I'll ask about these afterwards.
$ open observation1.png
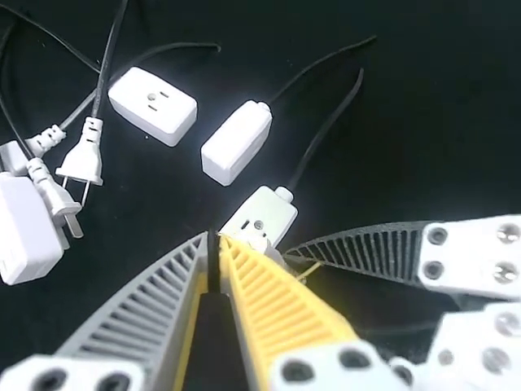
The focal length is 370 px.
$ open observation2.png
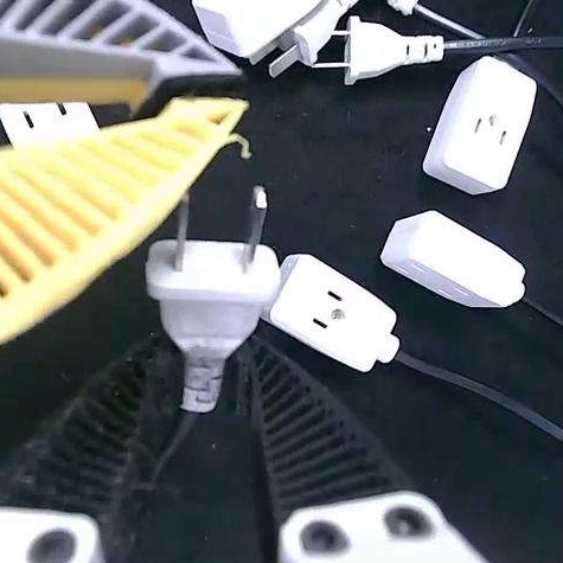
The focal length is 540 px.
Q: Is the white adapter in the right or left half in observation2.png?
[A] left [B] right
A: B
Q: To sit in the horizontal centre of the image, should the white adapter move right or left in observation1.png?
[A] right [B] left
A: A
